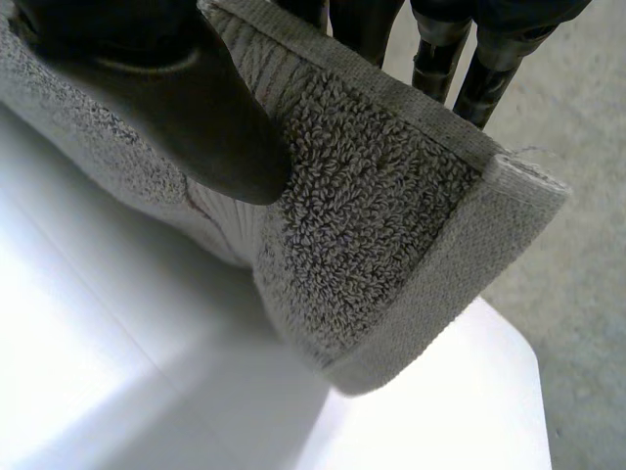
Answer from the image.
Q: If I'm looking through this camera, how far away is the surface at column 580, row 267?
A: 0.598 m
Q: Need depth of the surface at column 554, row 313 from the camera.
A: 0.630 m
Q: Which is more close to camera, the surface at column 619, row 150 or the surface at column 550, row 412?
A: the surface at column 619, row 150
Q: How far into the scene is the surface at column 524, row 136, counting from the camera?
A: 0.589 m
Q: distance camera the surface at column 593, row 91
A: 0.540 m
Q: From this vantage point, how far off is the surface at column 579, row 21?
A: 0.529 m
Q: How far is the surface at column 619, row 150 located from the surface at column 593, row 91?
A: 0.091 m
